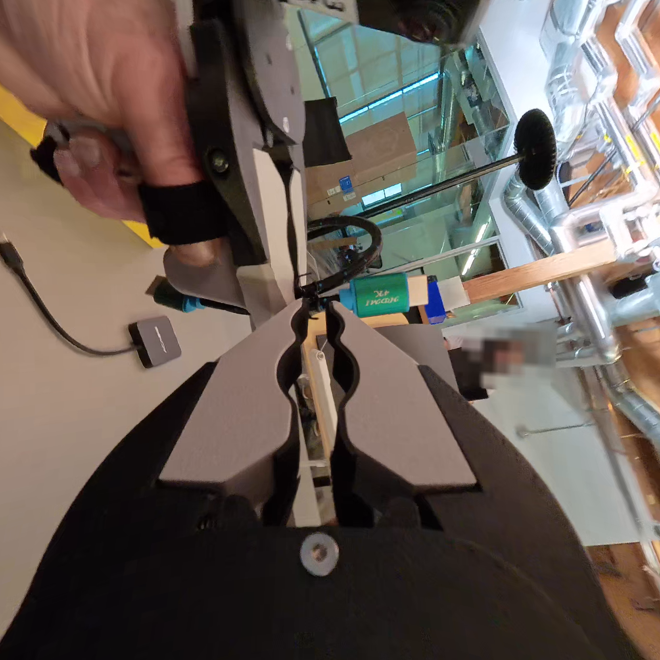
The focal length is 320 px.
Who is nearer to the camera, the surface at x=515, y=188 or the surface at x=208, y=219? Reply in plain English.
The surface at x=208, y=219 is closer.
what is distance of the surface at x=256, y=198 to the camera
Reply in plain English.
Approximately 116 millimeters.
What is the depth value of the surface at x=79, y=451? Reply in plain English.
Somewhere near 286 millimeters.
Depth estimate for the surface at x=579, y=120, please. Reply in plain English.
2671 millimeters from the camera.
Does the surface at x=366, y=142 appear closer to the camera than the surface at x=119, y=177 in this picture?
Nope
